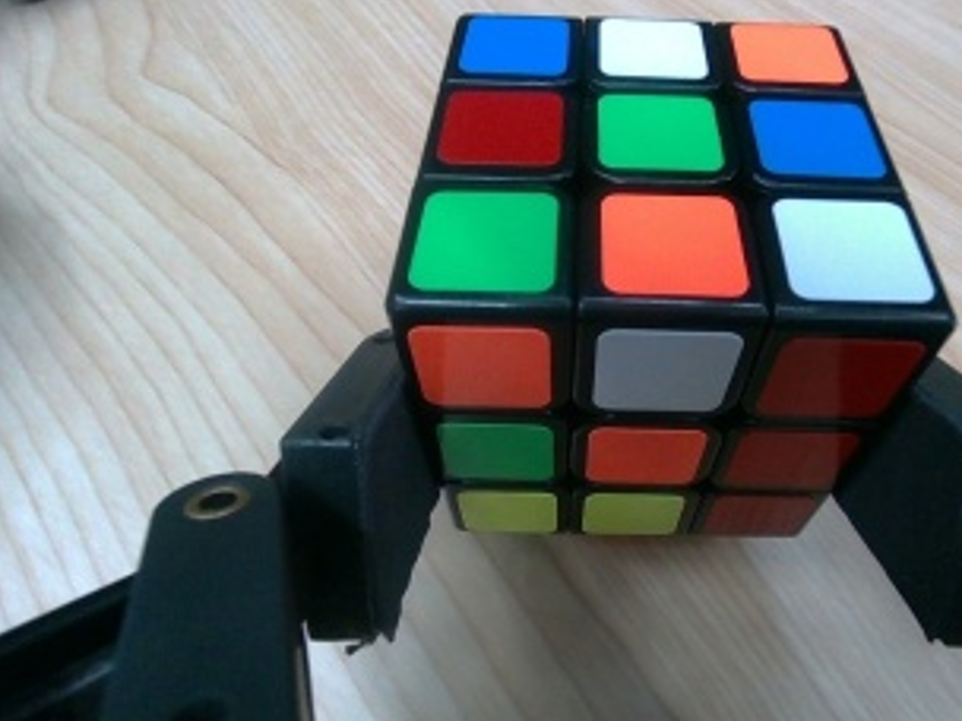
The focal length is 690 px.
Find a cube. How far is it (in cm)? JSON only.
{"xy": [656, 260], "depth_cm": 6.4}
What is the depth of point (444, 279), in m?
0.063
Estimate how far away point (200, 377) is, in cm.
14.2
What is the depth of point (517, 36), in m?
0.082
